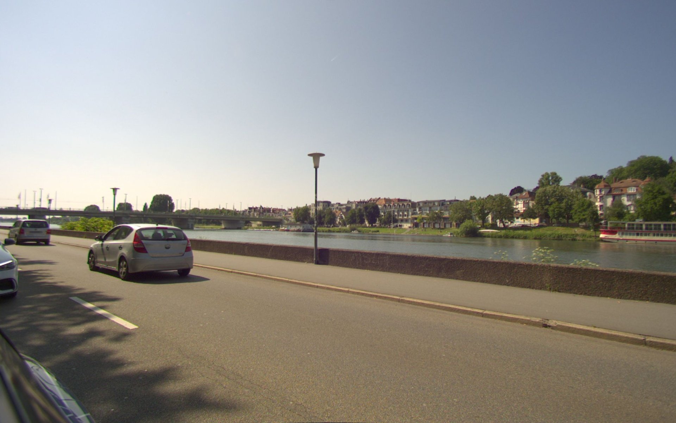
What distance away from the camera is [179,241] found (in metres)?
10.1

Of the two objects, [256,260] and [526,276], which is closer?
[526,276]

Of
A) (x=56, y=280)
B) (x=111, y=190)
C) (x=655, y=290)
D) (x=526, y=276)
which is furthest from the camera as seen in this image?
(x=111, y=190)

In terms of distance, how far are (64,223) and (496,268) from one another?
1808 inches

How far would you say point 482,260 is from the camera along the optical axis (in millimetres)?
8990

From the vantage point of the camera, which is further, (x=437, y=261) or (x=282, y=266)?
(x=282, y=266)

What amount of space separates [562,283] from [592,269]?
25.3 inches

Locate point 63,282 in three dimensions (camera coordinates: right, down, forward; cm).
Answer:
(-667, 173, 870)

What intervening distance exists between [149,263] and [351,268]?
19.9 ft

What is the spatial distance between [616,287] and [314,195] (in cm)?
874

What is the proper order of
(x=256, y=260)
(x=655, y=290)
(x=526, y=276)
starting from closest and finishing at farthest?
(x=655, y=290) → (x=526, y=276) → (x=256, y=260)

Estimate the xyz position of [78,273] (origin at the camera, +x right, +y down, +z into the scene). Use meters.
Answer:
(-7.68, 1.83, 10.59)

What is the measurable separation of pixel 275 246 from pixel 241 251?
235 centimetres

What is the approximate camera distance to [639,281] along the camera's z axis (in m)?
7.01

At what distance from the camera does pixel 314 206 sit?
41.8 feet

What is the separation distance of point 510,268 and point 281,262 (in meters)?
8.29

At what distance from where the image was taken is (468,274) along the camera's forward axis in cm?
922

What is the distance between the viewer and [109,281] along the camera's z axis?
29.6ft

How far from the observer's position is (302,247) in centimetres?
1330

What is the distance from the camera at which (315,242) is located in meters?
12.7

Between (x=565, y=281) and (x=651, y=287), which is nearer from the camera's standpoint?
(x=651, y=287)

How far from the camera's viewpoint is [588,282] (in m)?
7.55

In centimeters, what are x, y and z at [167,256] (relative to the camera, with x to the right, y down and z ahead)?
(-390, 105, 828)
